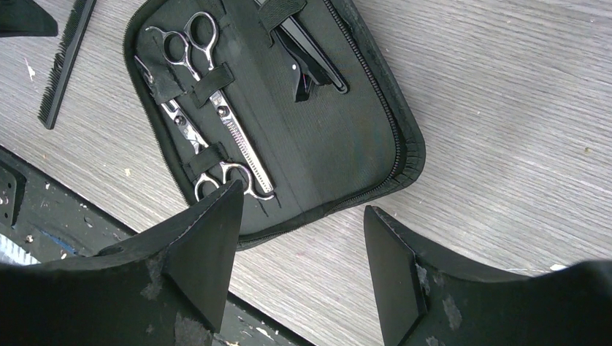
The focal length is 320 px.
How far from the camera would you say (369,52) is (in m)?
0.172

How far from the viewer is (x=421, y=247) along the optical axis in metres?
0.091

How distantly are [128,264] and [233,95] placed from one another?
0.200 metres

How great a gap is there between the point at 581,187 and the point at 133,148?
34.5 cm

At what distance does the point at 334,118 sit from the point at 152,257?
0.152 m

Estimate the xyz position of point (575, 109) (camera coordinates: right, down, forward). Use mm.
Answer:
(154, -37, 178)

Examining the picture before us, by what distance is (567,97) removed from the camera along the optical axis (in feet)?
0.587

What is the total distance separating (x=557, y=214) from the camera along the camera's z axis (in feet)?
0.622

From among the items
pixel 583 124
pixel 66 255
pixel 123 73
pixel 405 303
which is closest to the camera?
pixel 405 303

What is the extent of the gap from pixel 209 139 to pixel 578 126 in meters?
0.248

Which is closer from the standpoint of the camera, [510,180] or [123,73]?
[510,180]

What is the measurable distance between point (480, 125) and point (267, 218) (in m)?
0.164

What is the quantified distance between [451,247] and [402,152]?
0.279 feet

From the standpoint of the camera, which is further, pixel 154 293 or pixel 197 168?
pixel 197 168

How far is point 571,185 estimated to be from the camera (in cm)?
18.5

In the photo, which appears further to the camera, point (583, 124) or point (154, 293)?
point (583, 124)

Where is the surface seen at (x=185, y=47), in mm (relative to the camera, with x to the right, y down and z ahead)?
(-94, -98, 246)

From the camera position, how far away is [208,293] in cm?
10.3

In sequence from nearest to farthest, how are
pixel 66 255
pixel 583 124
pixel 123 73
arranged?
pixel 583 124, pixel 123 73, pixel 66 255

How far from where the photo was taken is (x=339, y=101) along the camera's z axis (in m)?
0.196

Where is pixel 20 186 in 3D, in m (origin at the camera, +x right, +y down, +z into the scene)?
(-0.324, 0.015, 0.354)

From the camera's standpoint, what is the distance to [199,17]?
0.792 ft

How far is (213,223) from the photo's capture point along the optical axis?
0.112 metres
